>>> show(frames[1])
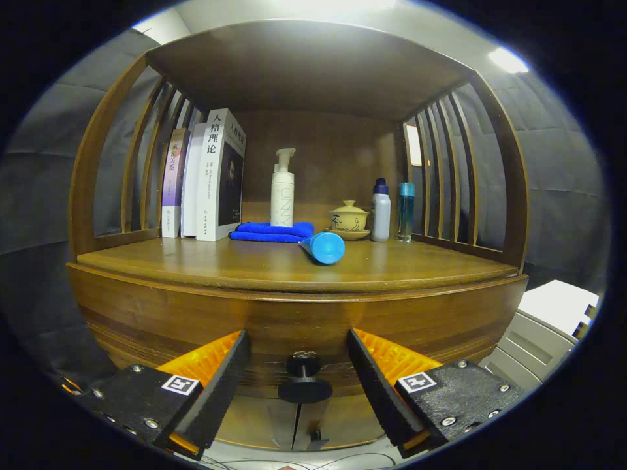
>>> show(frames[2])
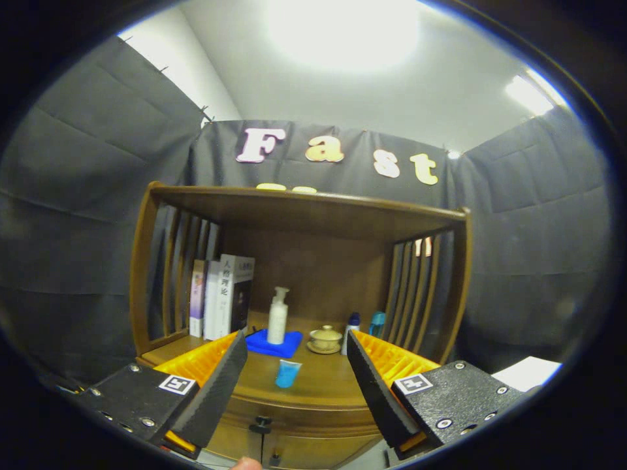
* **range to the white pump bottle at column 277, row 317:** 19.4 in
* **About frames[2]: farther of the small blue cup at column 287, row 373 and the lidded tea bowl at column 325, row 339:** the lidded tea bowl
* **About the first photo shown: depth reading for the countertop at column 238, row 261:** 8.0 in
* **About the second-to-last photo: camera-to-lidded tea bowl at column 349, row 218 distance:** 15.5 in
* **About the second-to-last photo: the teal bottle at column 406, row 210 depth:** 17.1 in
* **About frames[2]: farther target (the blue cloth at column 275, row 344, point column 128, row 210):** point column 128, row 210
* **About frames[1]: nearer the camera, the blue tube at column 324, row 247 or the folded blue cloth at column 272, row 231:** the blue tube
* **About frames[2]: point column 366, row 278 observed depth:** 24.1 in
